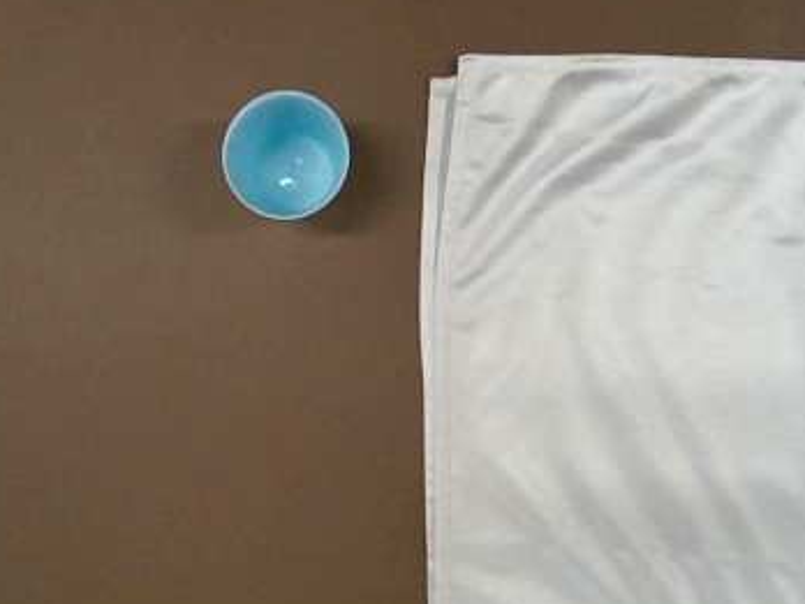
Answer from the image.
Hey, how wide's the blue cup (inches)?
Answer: 3.1 in
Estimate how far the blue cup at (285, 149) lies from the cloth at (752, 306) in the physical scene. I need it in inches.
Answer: 13.4 in
